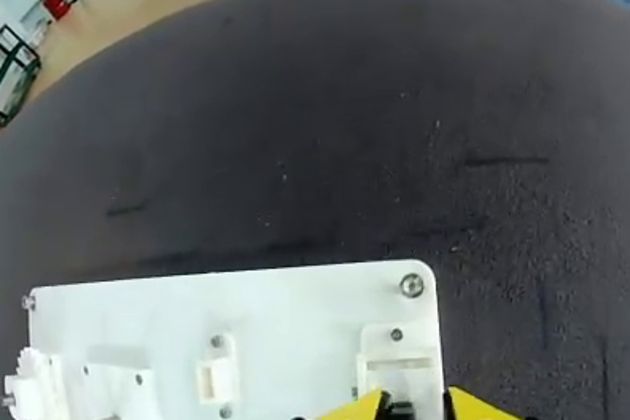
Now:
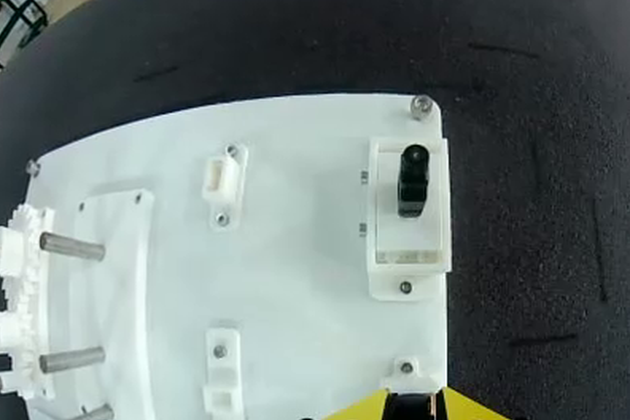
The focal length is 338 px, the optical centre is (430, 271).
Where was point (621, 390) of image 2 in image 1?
out of view
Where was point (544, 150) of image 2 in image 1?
[555, 294]
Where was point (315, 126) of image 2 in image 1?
[299, 309]
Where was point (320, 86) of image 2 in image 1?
[298, 244]
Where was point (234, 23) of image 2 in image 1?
[195, 145]
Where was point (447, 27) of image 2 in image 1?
[437, 138]
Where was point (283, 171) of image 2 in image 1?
[276, 362]
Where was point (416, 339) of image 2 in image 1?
out of view
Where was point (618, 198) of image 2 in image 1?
out of view
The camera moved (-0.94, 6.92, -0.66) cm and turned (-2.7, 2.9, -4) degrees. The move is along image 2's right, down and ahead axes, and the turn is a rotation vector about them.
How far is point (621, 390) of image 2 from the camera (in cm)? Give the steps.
In image 1: out of view, so can't triangulate
Depth by eye ≈ 15.3 cm
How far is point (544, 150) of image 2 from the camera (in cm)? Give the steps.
In image 1: (555, 294)
Lens distortion: too large to triangulate
Depth by eye ≈ 15.7 cm
